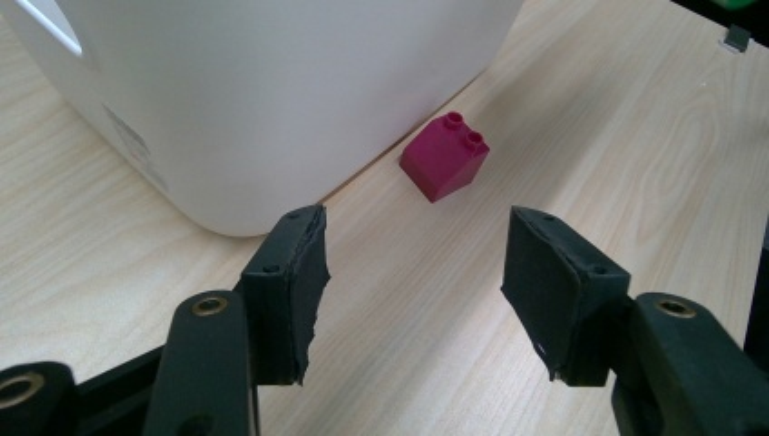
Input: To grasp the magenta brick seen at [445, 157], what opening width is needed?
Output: 4.3 centimeters.
